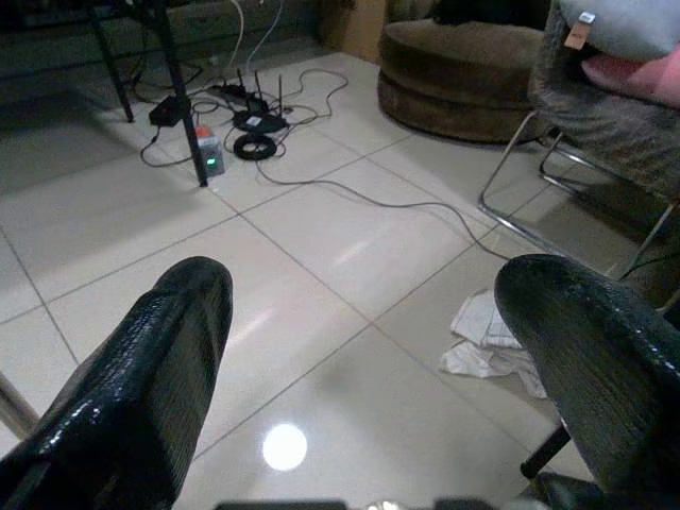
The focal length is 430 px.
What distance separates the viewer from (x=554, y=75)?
105.7cm

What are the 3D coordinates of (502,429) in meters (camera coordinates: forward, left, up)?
(0.828, -0.312, -0.344)

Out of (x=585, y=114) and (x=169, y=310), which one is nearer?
(x=169, y=310)

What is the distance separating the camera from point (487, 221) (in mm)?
1287

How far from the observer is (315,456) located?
0.771 metres

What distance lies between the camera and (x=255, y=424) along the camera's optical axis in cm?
80.8

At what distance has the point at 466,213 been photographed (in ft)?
4.305

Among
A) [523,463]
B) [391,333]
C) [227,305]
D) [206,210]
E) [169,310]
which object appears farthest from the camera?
[206,210]

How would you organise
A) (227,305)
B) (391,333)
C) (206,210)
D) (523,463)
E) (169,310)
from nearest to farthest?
1. (169,310)
2. (227,305)
3. (523,463)
4. (391,333)
5. (206,210)

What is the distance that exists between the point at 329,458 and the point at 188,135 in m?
0.934

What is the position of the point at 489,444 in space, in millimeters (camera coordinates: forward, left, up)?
(805, -280, -362)

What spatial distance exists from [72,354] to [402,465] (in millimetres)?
700

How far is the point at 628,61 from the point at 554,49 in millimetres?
160

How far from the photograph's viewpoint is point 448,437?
2.663 ft

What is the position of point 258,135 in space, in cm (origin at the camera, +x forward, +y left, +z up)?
(156.2, 29.5, 42.1)

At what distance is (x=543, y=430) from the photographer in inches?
32.69

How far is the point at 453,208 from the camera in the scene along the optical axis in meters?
1.322

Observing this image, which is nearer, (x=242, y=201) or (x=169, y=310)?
(x=169, y=310)

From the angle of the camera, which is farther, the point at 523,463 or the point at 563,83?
the point at 563,83

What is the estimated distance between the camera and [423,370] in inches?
35.80

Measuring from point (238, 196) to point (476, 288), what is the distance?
29.31 inches

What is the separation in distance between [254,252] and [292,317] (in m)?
0.242

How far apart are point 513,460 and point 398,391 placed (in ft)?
0.781
